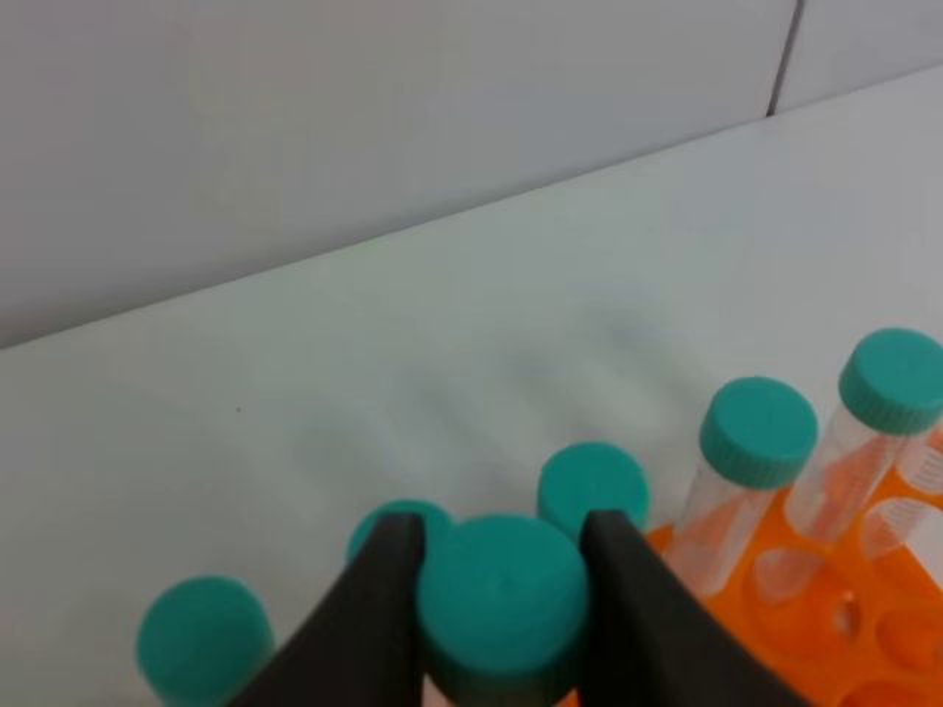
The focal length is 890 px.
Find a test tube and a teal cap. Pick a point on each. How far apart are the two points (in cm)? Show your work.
Test tube: at (758, 430), depth ~ 18.1 cm
Teal cap: at (892, 376), depth ~ 19.1 cm
Gap across the image ~ 3.3 cm
Depth gap = 19.1 - 18.1 = 1.0 cm
Straight-line distance = sqrt(gap across the image**2 + depth gap**2) = sqrt(3.3**2 + 1.0**2) = 3.4 cm
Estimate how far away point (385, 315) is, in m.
0.36
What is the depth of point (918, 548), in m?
0.29
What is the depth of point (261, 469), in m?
0.31
